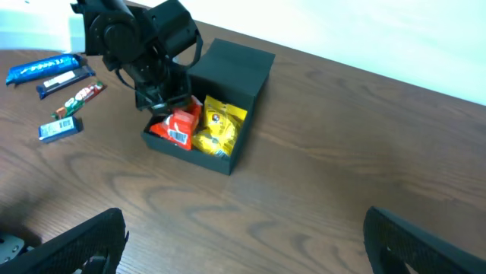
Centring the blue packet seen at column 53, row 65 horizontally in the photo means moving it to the right.
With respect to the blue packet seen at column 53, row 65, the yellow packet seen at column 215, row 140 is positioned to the right in the frame.
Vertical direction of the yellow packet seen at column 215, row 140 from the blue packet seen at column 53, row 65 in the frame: down
